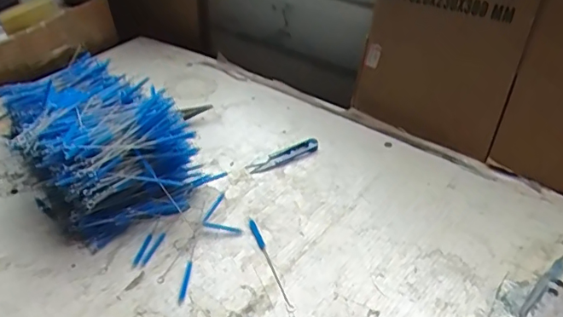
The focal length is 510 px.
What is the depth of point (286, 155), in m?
0.668
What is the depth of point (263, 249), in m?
0.529
